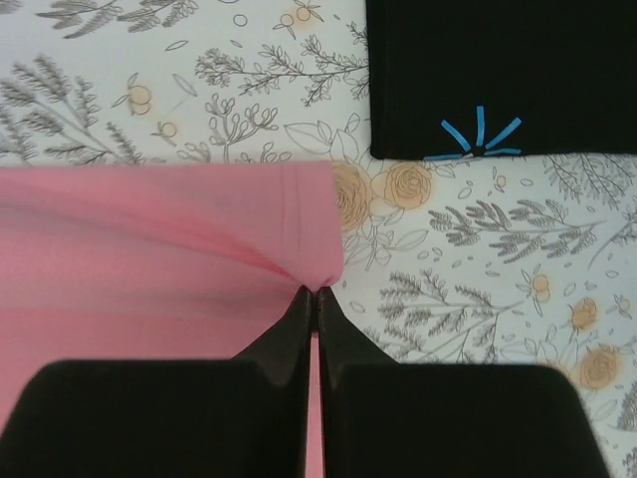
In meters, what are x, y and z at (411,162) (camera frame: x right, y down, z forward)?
(0.050, -0.044, 0.212)

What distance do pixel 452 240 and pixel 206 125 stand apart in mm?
146

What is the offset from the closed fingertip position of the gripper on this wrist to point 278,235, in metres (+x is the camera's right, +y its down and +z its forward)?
(-0.019, -0.023, 0.044)

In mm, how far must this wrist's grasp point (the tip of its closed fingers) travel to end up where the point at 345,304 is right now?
69

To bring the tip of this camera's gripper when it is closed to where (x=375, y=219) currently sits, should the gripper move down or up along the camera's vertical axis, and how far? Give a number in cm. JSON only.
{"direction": "up", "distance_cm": 3.2}

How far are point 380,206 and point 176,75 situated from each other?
0.399 ft

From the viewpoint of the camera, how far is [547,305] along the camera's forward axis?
23.8 centimetres

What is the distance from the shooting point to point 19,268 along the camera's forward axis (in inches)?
7.10

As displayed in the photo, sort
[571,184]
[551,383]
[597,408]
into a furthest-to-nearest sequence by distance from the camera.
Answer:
[597,408] → [571,184] → [551,383]

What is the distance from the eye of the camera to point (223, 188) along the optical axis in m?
0.190

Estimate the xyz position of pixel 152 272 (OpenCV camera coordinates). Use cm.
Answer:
(-8.0, 1.4, 18.8)

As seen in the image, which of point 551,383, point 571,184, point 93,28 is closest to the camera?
point 551,383

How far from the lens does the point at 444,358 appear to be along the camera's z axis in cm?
22.9

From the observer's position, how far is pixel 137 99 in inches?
7.32

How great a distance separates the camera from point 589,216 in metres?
0.235

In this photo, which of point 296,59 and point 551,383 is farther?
point 296,59

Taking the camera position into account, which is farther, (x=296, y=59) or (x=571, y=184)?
(x=571, y=184)

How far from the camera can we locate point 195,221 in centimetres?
18.6

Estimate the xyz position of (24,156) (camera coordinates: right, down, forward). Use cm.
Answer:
(-13.7, -4.0, 18.0)

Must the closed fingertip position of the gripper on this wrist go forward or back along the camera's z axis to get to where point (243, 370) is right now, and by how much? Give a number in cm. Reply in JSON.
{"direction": "back", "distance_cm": 11.3}

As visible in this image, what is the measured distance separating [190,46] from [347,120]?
8.5 cm

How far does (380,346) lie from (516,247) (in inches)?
3.88

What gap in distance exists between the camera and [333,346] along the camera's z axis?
0.087m

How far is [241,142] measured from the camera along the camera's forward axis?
0.196 m

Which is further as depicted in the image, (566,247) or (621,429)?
(621,429)

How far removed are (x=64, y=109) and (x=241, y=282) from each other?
0.116m

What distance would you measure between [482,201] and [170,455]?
0.730 feet
